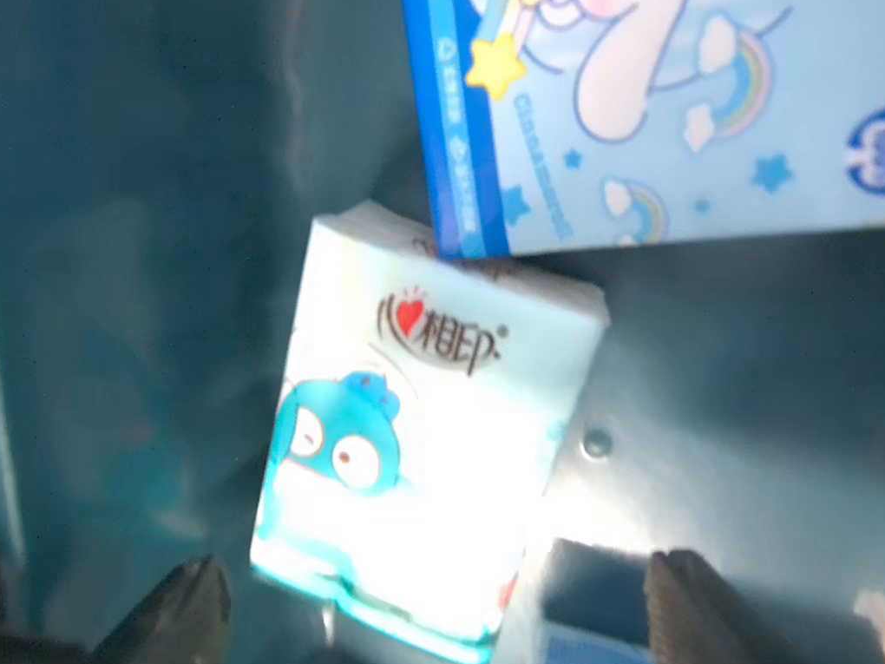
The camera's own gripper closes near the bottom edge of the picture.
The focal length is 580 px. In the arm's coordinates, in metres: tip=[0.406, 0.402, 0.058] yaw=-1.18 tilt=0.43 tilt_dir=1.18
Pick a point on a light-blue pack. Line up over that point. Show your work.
Light-blue pack: at (688, 15)
Going straight down, the gripper lands at: (465, 585)
Offset right in the image: about 0.029 m
Offset up in the image: about 0.086 m
Image right, in the arm's axes = (cos(yaw), sin(yaw)) = (cos(-1.18), sin(-1.18)) = (0.381, -0.925)
Image up, in the arm's axes = (-sin(yaw), cos(yaw)) = (0.925, 0.381)
Move = offset right * image right + offset up * image up = 0.029 * (0.381, -0.925) + 0.086 * (0.925, 0.381) = (0.091, 0.006) m
Goal = tip + move = (0.406, 0.402) + (0.091, 0.006) = (0.497, 0.408) m
Length of the move = sqrt(0.091^2 + 0.006^2) = 0.091 m
Already lined up (within 0.02 m)? 0.091 >= 0.02, so no
